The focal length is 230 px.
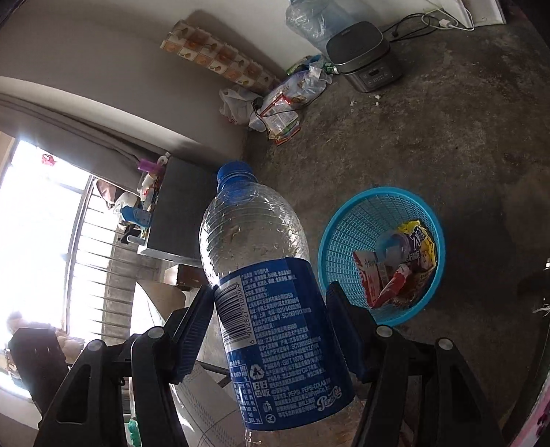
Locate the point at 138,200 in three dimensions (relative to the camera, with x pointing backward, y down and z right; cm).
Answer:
(-148.0, -18.5, -102.8)

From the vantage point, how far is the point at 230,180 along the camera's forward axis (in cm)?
15.6

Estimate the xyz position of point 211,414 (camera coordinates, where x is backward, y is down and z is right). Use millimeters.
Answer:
(-180, 217, -71)

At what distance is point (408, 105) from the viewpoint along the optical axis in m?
0.579

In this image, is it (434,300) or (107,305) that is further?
(107,305)

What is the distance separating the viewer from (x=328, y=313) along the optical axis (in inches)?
3.84

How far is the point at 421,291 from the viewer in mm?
341

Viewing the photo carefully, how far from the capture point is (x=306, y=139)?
0.935 meters

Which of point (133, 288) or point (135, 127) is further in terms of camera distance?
point (133, 288)

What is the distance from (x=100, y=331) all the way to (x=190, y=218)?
1984mm

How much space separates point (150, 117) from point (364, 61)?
107.6 centimetres

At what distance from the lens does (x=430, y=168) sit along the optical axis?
19.51 inches

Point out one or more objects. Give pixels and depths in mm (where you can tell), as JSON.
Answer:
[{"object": "Pepsi bottle", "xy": [270, 313], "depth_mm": 85}, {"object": "blue basket", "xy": [380, 254]}]

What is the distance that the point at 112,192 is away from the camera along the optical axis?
1.391 m

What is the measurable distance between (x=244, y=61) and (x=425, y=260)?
133.9cm

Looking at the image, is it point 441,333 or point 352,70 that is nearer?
point 441,333

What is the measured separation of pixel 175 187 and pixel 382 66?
1156 millimetres

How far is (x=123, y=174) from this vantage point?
1230mm
